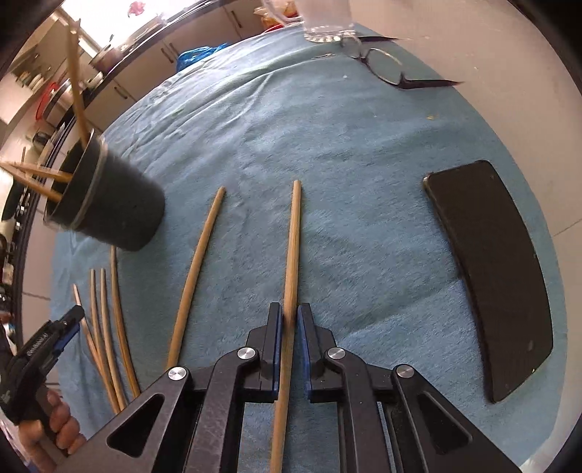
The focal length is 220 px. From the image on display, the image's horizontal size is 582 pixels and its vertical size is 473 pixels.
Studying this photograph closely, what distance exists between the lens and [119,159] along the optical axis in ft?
0.435

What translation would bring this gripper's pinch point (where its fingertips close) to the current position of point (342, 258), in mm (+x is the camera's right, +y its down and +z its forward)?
(32, -32, 3)

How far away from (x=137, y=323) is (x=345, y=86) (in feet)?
0.981

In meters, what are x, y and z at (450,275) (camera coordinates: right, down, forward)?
(0.101, 0.015, 0.110)

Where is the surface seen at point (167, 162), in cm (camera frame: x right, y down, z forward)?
(-13.0, -9.7, 20.5)

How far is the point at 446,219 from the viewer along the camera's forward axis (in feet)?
0.369

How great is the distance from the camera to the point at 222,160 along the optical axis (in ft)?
0.593

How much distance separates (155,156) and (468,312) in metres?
0.333

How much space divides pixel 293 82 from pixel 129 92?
1.386 m

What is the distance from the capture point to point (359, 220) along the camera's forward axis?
0.444ft

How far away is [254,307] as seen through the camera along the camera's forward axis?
0.453 feet

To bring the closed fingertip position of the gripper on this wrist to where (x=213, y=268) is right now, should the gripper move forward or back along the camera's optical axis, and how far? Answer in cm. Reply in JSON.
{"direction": "forward", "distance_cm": 2.5}

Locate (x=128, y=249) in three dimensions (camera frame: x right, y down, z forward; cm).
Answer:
(-15.3, -0.2, 17.6)

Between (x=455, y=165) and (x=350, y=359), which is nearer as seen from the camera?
(x=350, y=359)

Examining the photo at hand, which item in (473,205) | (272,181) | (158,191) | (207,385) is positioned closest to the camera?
(207,385)

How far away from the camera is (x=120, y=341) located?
0.155m

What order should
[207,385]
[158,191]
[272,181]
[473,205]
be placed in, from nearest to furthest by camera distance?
[207,385], [473,205], [272,181], [158,191]

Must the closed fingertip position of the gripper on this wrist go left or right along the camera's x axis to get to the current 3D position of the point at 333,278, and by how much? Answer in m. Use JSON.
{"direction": "right", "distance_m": 0.027}

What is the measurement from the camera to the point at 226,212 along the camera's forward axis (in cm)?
16.4

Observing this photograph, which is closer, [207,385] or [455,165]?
[207,385]

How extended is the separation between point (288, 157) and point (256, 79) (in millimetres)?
145

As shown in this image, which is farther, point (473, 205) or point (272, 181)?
point (272, 181)

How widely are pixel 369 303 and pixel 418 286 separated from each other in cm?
3.2

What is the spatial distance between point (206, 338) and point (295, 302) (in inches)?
2.73

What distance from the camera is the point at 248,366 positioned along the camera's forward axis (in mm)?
73

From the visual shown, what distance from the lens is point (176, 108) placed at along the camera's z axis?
242mm

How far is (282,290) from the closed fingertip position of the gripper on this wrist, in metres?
0.015
